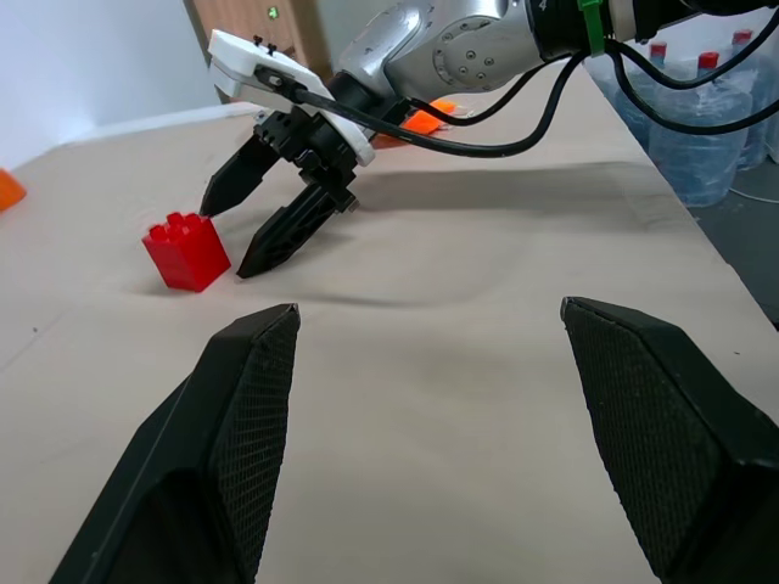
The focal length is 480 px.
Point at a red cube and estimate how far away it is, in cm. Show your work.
Pixel: (185, 248)
Endpoints: (168, 216), (207, 286)
Apparent size = √((207 - 168)² + (286 - 216)²) = 80 px
True size ≈ 4.9 cm
Depth = focal length · true size / apparent size = 480 · 4.9 / 80 = 29.4 cm
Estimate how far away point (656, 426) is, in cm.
6.8
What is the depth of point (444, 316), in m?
0.234
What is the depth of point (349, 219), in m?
0.342
